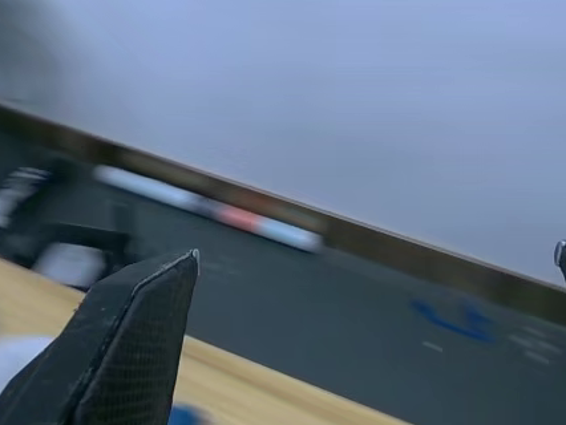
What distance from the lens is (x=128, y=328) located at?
73mm

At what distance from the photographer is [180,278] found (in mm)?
96

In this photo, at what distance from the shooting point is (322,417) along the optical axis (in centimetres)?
25.9

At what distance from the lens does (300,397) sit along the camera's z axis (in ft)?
0.880

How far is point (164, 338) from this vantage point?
0.087m

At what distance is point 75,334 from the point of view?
0.071 metres

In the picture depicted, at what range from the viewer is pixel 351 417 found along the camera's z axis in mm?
257

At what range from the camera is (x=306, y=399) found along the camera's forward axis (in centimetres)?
26.7

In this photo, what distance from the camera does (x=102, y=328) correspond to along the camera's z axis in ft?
0.232
